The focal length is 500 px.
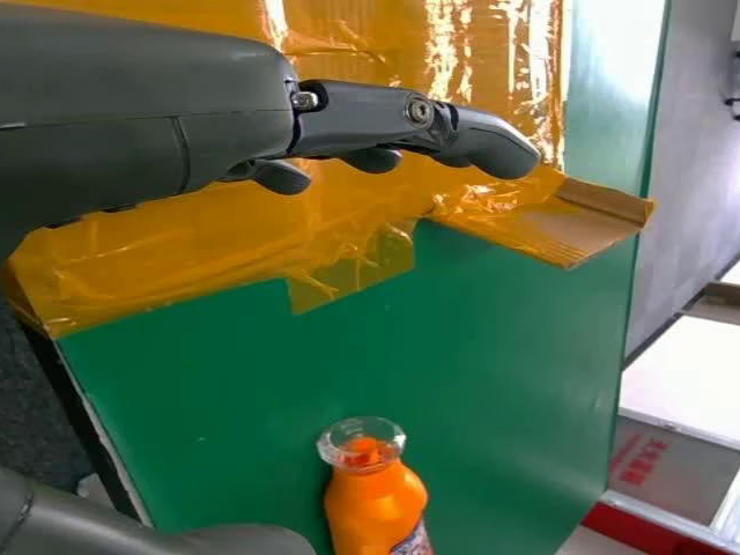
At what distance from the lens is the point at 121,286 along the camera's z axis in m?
0.245

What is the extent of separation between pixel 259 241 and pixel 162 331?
70 mm

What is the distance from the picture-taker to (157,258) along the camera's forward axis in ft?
0.827

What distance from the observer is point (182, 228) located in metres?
0.256

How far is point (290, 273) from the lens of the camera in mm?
299

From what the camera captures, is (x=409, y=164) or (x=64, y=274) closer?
(x=64, y=274)

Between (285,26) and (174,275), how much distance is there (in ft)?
0.500

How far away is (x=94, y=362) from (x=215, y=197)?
10.2 centimetres

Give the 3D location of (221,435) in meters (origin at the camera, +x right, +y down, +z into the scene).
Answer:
(-0.086, 0.092, 0.290)

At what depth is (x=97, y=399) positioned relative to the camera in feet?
0.821

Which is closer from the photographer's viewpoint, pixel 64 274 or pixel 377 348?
pixel 64 274

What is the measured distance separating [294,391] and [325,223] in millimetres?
107

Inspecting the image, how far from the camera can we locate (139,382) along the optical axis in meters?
0.260

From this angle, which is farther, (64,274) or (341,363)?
(341,363)

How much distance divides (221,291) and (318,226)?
0.070m

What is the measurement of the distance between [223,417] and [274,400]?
0.105 feet

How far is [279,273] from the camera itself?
295 millimetres

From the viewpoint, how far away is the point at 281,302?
299mm

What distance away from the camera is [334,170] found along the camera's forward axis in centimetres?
30.4

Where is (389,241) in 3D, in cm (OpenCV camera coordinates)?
(1.3, -2.5, 33.7)

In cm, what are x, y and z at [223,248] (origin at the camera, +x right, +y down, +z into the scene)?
(-7.9, -1.6, 27.1)
